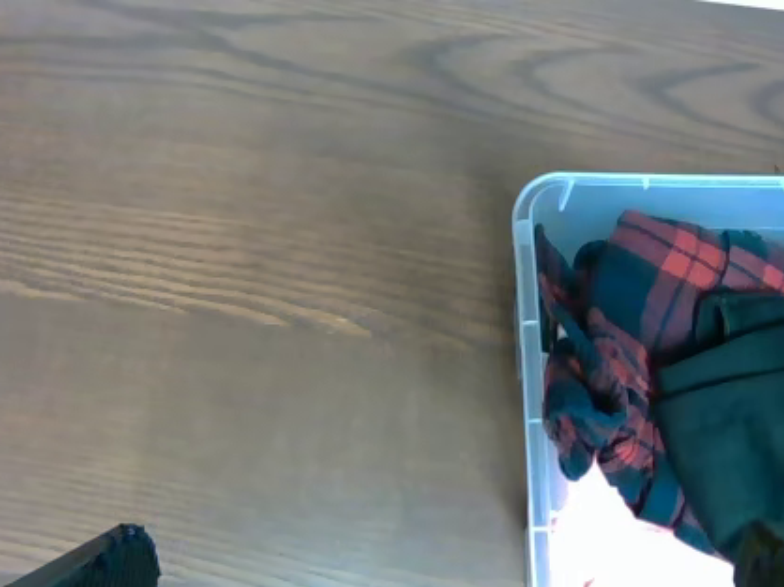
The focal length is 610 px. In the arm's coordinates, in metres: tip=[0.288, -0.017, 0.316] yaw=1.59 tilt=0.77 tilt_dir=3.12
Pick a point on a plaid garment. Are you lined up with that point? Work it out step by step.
Plaid garment: pixel (619, 301)
Where the gripper would land if lowered straight down: (409, 541)
Gap right in the picture ≈ 0.110 m
Gap up in the picture ≈ 0.126 m
Picture right, in the arm's axes = (cos(yaw), sin(yaw)) = (cos(1.59), sin(1.59)) = (-0.019, 1.000)
Picture up, in the arm's axes = (-sin(yaw), cos(yaw)) = (-1.000, -0.019)
Move = gap right × picture right + gap up × picture up = 0.110 × (-0.019, 1.000) + 0.126 × (-1.000, -0.019) = (-0.128, 0.108) m
Target = tip + move = (0.288, -0.017) + (-0.128, 0.108) = (0.160, 0.091) m
Length of the move = √((-0.128)² + 0.108²) = 0.167 m
Lined up (within 0.02 m)? 0.167 ≥ 0.02, so no
